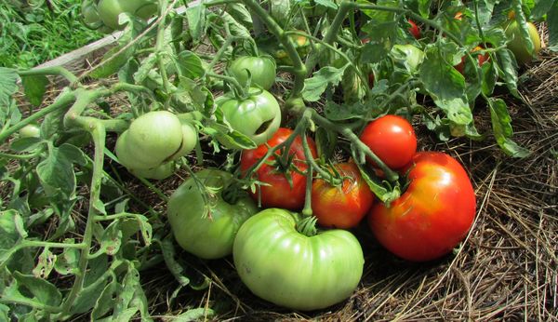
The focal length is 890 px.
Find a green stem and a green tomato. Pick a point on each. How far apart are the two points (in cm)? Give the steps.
Green stem: pixel (354, 141), depth ≈ 76.7 cm
Green tomato: pixel (296, 261), depth ≈ 71.8 cm
Offset across the image ≈ 11.0 cm
Depth offset = 76.7 − 71.8 = 4.9 cm
Total distance = √(offset across the image² + depth offset²) = √(11.0² + 4.9²) = 12.0 cm
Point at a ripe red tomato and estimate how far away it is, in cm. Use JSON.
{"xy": [427, 209], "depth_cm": 75.1}
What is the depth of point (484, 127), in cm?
87.3
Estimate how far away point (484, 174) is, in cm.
84.8
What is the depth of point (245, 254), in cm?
73.5
